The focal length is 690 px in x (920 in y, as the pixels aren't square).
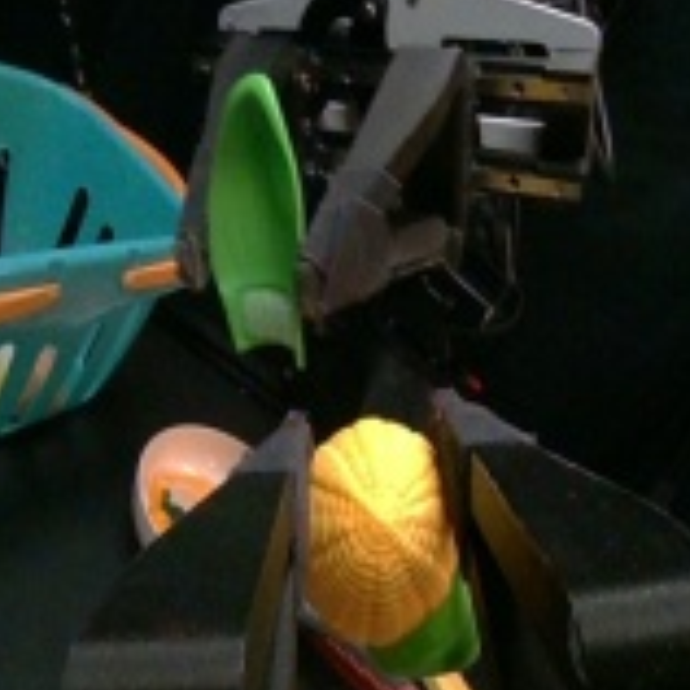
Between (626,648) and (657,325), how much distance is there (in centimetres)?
62.3

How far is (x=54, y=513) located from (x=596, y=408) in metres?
0.498

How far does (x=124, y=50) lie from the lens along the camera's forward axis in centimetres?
67.2

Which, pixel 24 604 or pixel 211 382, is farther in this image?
pixel 211 382

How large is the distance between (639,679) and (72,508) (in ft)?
1.274

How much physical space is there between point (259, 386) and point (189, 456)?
12.8 centimetres

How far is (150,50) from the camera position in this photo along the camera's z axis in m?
0.668

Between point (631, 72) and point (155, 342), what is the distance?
436 millimetres

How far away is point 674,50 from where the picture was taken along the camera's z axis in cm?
56.8

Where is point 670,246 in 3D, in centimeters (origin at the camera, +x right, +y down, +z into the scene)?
(29.6, -6.7, 61.2)

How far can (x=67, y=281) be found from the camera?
0.341m

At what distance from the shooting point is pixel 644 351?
25.35 inches

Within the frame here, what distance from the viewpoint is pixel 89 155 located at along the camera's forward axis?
478mm

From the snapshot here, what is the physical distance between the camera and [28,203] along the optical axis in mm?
483

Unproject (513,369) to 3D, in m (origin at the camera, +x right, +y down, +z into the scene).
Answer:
(0.166, 0.018, 0.674)

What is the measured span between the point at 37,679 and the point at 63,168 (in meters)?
0.267

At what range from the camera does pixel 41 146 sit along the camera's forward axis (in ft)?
1.565

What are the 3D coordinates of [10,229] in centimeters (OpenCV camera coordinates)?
(-23.4, -6.1, 48.2)

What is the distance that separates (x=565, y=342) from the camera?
2.151 ft
